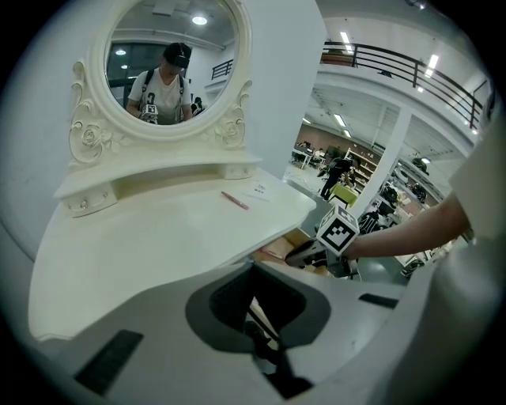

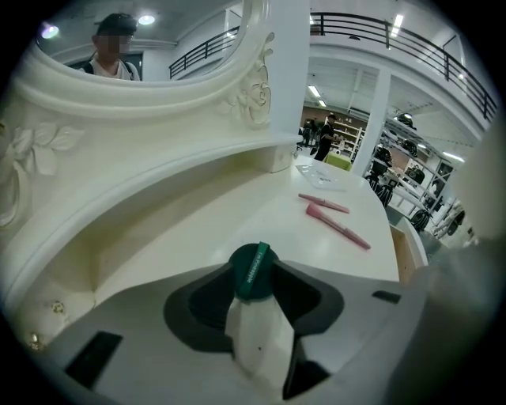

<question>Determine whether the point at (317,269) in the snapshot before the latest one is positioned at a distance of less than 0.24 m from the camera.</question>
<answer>No</answer>
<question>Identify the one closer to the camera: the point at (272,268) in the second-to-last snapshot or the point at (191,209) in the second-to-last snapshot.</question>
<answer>point at (272,268) in the second-to-last snapshot</answer>
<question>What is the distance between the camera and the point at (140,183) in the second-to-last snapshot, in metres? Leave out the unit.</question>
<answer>0.330</answer>
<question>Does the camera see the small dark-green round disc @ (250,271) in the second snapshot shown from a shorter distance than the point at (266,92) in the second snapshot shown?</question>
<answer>Yes</answer>
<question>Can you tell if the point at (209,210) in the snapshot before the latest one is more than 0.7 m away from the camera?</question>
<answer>No</answer>
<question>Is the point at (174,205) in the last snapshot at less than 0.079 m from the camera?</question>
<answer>No</answer>
